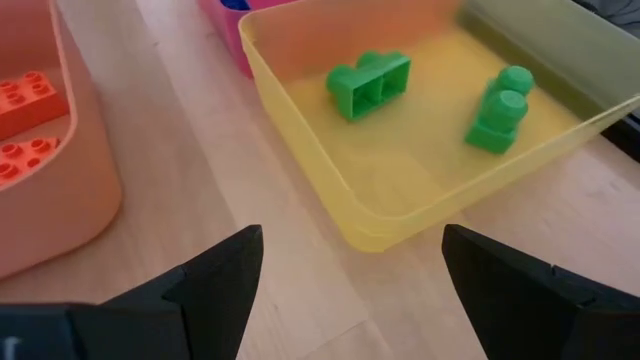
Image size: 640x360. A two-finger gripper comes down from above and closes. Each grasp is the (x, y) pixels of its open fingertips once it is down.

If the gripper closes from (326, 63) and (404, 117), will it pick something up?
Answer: No

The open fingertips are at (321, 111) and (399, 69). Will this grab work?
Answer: Yes

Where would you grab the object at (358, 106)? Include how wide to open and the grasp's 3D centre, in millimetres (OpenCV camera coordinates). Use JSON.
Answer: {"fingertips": [[335, 116], [409, 82]], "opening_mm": 78, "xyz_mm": [44, -69, 268]}

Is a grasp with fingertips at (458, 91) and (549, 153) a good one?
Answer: No

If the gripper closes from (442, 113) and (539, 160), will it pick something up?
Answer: No

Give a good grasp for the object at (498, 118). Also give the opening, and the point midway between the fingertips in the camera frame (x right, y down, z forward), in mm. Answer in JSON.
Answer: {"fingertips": [[463, 104], [523, 127]], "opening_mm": 49, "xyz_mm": [138, -53, 259]}

